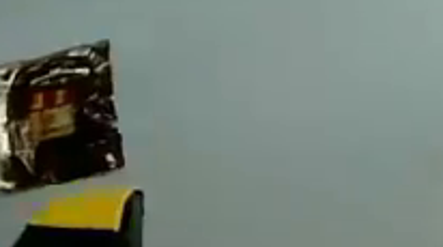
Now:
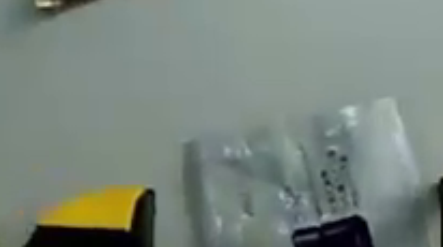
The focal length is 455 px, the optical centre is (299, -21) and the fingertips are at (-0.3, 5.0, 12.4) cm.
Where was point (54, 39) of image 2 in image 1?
[9, 215]
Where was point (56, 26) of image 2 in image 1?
[12, 203]
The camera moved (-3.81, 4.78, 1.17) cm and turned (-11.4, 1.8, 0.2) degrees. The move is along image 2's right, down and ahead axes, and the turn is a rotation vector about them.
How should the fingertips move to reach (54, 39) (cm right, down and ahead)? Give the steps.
Match in image 1: (9, 215)
Lens distortion: too large to triangulate
Depth by eye ≈ 14.0 cm
Right of the camera ≈ -8.4 cm
Down from the camera ≈ 2.1 cm
From the fingertips = (right, down, depth) - fingertips = (-8.4, 2.1, 14.0) - (-0.3, 5.0, 12.4) = (-8.1, -2.9, 1.6) cm
Between the fingers? no
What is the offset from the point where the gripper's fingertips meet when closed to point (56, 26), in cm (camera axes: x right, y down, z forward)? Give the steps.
Match in image 1: (12, 203)
Lens distortion: too large to triangulate
Depth by eye ≈ 14.2 cm
Right of the camera ≈ -8.5 cm
Down from the camera ≈ 1.7 cm
From the fingertips = (right, down, depth) - fingertips = (-8.5, 1.7, 14.2) - (-0.3, 5.0, 12.4) = (-8.2, -3.3, 1.8) cm
Between the fingers? no
